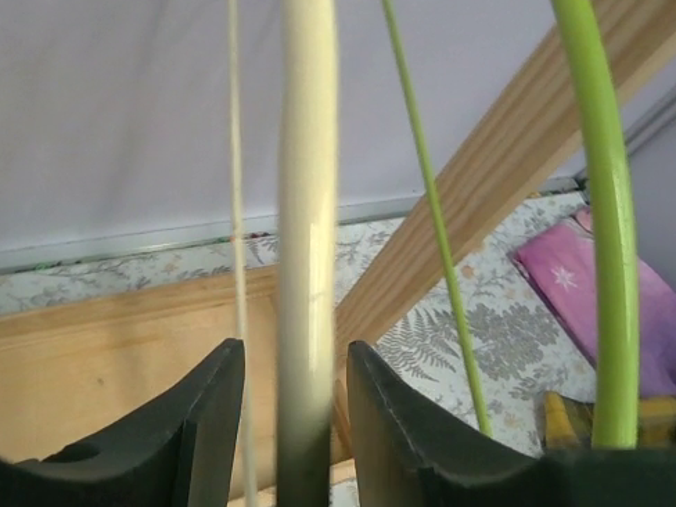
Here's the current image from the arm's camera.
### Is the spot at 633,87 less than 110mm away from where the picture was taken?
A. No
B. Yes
A

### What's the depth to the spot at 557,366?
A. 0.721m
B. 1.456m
A

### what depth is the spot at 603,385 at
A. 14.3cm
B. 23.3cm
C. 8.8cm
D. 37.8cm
A

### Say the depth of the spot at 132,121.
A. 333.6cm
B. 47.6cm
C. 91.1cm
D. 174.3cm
B

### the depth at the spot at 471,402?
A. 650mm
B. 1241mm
A

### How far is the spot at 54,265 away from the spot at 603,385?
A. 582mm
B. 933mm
A

